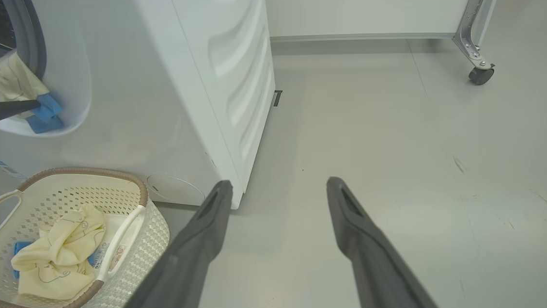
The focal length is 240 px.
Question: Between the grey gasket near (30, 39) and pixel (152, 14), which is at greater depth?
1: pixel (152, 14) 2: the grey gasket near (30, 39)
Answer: 2: the grey gasket near (30, 39)

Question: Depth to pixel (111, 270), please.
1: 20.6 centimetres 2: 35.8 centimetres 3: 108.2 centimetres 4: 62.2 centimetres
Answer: 2: 35.8 centimetres

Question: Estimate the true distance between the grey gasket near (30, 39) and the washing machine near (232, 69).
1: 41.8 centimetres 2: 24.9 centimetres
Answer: 2: 24.9 centimetres

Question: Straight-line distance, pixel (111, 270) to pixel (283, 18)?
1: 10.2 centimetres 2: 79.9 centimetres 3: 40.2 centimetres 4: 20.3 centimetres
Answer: 2: 79.9 centimetres

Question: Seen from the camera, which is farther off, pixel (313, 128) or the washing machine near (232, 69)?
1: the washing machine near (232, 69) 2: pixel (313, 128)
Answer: 2: pixel (313, 128)

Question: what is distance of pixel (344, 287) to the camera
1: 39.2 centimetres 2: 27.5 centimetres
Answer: 1: 39.2 centimetres

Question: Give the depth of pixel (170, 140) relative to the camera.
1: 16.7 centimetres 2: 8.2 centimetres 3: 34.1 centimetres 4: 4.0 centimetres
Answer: 3: 34.1 centimetres

